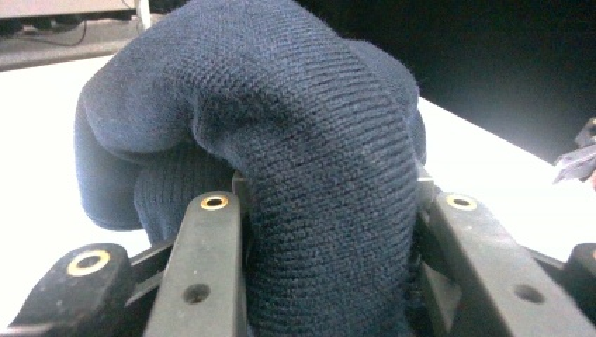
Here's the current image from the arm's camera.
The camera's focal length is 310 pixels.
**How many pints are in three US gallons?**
24 pints

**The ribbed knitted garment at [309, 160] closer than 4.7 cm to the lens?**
No

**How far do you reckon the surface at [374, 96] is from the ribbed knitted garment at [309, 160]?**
Approx. 2.4 cm

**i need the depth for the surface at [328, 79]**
Approx. 7.3 cm

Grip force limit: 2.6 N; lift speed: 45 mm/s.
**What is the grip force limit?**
2.6 N

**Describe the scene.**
A bunched-up dark blue knitted item sits between the gripper's jaws, filling the middle of the view. Behind it is a bright white surface with a dark area beyond it. Part of another metallic-looking object shows at the right edge.

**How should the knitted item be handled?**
Grip it gently but firmly and lift it slowly so the knit doesn't snag or stretch.

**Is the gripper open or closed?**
Partly open, around the fabric

